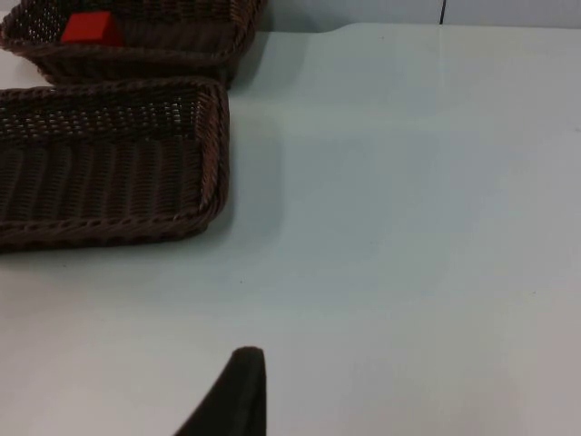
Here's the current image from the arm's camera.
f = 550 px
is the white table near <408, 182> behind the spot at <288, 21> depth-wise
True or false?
False.
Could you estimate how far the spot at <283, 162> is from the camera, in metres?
~0.565 metres.
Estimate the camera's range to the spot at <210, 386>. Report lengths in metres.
~0.409 metres.
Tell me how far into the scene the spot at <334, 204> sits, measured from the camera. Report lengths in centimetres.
~52.2 centimetres.
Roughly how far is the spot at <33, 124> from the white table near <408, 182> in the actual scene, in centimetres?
~38.5 centimetres.
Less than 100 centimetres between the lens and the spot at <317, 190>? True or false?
True.
